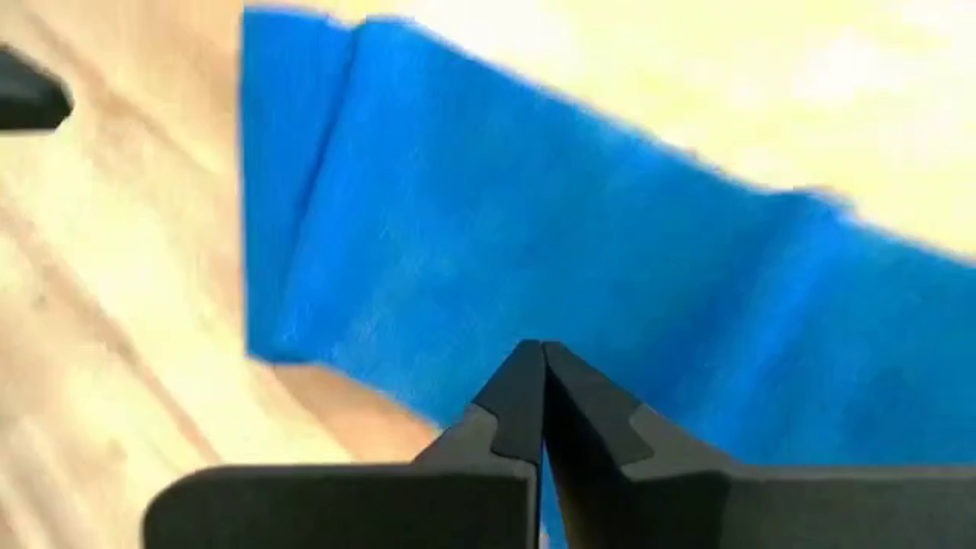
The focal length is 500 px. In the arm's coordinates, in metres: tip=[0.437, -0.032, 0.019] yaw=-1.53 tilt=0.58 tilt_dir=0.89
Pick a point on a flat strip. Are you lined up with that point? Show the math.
Flat strip: pixel (534, 229)
Spot straight below the gripper: (577, 347)
Offset right in the image ≈ -0.011 m
Offset up in the image ≈ 0.031 m
Image right, in the arm's axes = (cos(yaw), sin(yaw)) = (cos(-1.53), sin(-1.53)) = (0.041, -0.999)
Image up, in the arm's axes = (-sin(yaw), cos(yaw)) = (0.999, 0.041)
Move = offset right × image right + offset up × image up = -0.011 × (0.041, -0.999) + 0.031 × (0.999, 0.041) = (0.031, 0.012) m
New position = tip + move = (0.437, -0.032) + (0.031, 0.012) = (0.468, -0.020) m
Distance to move = √(0.031² + 0.012²) = 0.033 m
Lined up (within 0.02 m)? 0.033 ≥ 0.02, so no
